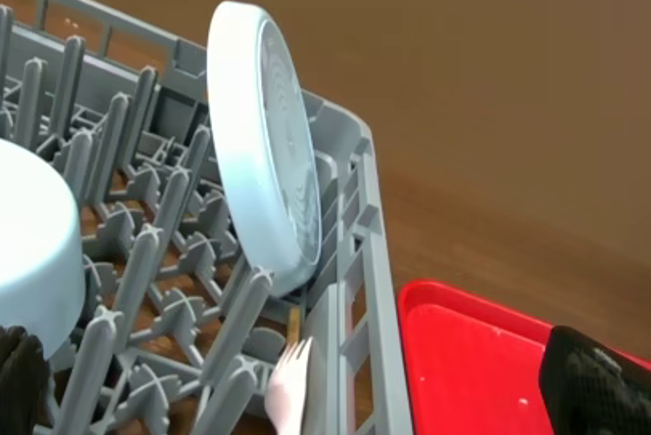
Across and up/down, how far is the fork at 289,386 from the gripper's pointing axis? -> You'd move 1mm to the left and 136mm down.
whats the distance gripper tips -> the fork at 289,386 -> That's about 177mm.
